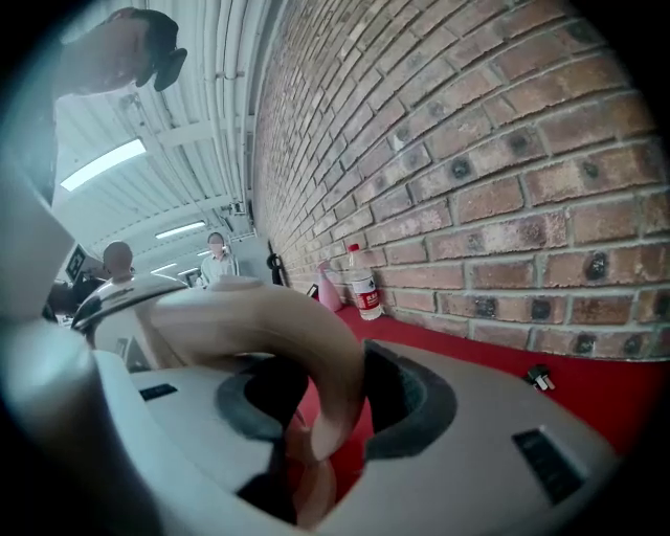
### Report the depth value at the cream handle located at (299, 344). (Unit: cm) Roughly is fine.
7 centimetres

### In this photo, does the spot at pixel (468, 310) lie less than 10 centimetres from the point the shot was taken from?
no

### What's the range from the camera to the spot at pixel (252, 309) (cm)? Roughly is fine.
7 centimetres

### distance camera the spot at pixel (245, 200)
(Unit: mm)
2748 millimetres

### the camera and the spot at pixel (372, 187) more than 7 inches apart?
yes

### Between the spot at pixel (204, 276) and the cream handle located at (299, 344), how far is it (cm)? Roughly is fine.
190 centimetres

